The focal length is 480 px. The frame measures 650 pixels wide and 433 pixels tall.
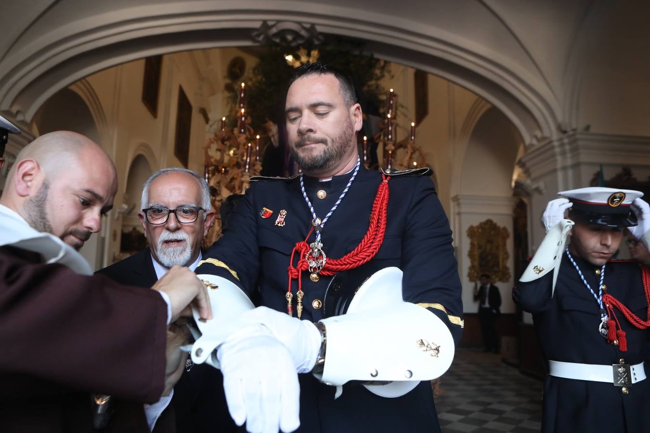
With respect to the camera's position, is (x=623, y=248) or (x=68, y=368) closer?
(x=68, y=368)

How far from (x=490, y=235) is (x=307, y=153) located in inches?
389

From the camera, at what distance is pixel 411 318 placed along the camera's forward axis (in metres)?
1.06

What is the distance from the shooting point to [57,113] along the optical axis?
863cm

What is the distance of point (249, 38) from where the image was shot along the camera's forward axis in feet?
21.1

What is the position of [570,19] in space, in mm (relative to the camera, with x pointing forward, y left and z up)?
(5918, -3019, 2416)

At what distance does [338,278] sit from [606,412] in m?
1.89

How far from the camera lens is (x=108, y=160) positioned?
1.36 meters

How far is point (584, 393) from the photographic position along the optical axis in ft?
8.30

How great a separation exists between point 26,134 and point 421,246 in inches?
231

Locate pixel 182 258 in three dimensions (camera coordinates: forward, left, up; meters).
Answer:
(2.20, 0.65, -0.19)

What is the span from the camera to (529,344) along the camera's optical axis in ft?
24.2

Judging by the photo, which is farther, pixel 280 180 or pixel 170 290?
pixel 280 180

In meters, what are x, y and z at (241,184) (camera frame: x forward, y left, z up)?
(4.54, 0.78, 0.30)

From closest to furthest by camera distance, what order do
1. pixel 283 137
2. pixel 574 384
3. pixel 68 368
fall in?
pixel 68 368, pixel 574 384, pixel 283 137

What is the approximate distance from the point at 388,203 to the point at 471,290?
9.81 metres

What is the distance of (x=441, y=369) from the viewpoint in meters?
1.03

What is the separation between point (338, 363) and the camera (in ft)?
3.26

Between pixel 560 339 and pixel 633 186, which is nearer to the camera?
pixel 560 339

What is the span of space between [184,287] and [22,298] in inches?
12.4

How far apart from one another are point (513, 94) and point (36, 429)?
21.1ft

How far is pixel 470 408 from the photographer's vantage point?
5691 millimetres

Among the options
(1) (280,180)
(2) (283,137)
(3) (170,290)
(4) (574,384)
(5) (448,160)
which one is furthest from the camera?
(5) (448,160)
